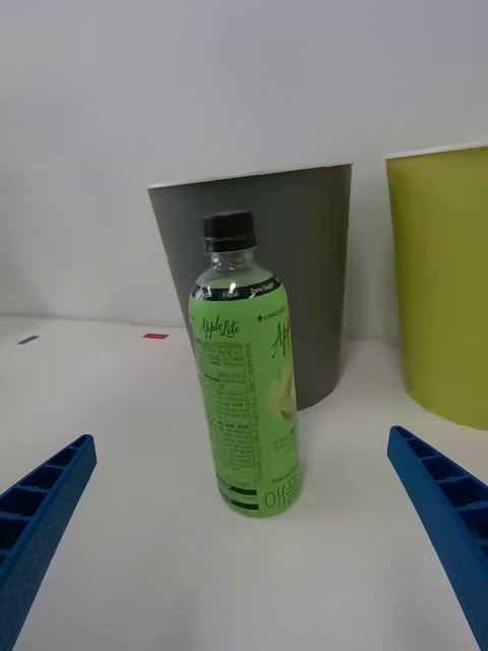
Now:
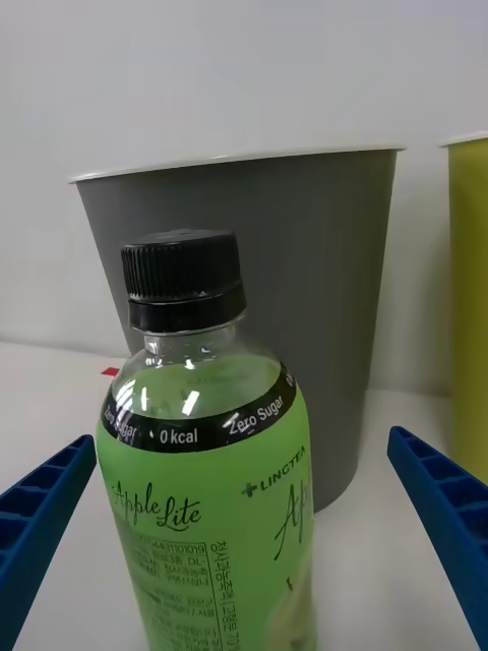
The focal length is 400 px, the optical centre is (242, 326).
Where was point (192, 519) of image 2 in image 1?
[236, 330]
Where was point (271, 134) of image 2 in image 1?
[271, 150]
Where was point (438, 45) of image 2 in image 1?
[384, 88]
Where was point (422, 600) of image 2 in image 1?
[369, 443]
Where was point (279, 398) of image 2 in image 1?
[272, 283]
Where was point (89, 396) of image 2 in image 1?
[136, 352]
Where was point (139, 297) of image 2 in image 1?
[212, 239]
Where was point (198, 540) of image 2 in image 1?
[238, 342]
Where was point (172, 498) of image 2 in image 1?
[227, 321]
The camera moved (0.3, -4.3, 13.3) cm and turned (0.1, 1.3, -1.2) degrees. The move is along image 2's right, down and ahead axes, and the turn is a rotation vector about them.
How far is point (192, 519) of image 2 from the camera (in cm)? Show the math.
Same point in image 1: (236, 330)
Lens distortion: small
With the camera's turn undone = (236, 330) rotated by (-0.1, -1.3, 1.2) degrees = (227, 330)
Disparity in y = 330 - 519 = -189 px
Pixels from centre = 330 - 326 = 4 px
Depth = (focal length * move down - pixels from centre * move ahead) / disparity = (400 * (-4.3) - 4 * 13.3) / (-189) = (-1720 - 53.2) / (-189) = -1773.2 / (-189) = 9.4 cm
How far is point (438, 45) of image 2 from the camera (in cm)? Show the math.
Same point in image 1: (384, 88)
Lens distortion: small
With the camera's turn undone = (384, 88) rotated by (-0.1, -1.3, 1.2) degrees = (379, 94)
Disparity in x = 379 - 438 = -59 px
Pixels from centre = 379 - 242 = 137 px
Depth = (focal length * move right - pixels from centre * move ahead) / disparity = (400 * 0.3 - 137 * 13.3) / (-59) = (120 - 1822.1) / (-59) = -1702.1 / (-59) = 28.8 cm
